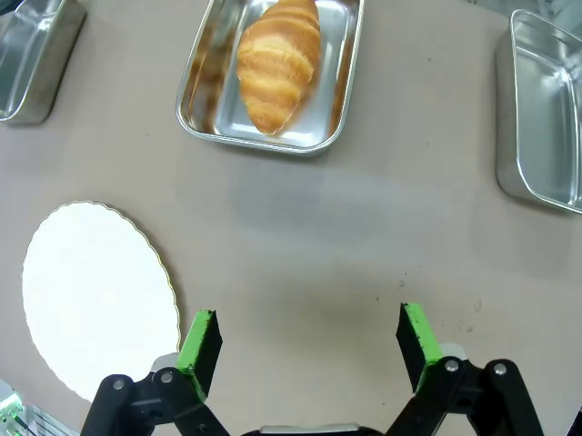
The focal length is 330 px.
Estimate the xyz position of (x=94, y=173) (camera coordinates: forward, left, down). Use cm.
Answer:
(29.6, 20.5, -5.3)

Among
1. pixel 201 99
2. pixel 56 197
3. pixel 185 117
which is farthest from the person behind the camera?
pixel 56 197

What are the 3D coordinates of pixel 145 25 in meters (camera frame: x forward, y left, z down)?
(0.293, 0.162, -0.222)

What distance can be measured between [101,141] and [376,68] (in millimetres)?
282

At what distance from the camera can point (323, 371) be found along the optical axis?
270mm

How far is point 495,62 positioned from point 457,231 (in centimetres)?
17.9

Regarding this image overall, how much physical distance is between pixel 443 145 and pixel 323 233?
13.2 centimetres

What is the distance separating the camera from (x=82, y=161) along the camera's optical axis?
0.977ft

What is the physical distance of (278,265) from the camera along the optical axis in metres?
0.28

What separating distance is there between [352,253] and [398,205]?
0.06 meters

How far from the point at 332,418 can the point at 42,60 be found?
1.580 feet

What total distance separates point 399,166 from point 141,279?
250mm

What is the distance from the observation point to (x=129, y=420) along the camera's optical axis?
0.08 m

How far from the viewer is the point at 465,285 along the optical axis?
0.26 m

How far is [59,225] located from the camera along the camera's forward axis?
0.29 metres

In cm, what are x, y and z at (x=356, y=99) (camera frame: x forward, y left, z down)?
(27.0, -5.7, -11.0)

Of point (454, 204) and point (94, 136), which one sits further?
point (94, 136)

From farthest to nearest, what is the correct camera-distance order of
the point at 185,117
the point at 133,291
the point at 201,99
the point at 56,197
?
the point at 56,197, the point at 133,291, the point at 201,99, the point at 185,117

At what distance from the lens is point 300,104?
0.27m

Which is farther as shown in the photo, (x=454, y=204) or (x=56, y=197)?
(x=56, y=197)

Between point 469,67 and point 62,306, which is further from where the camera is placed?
point 62,306

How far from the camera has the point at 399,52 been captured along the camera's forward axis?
0.27 metres

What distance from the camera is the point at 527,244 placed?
0.823 ft
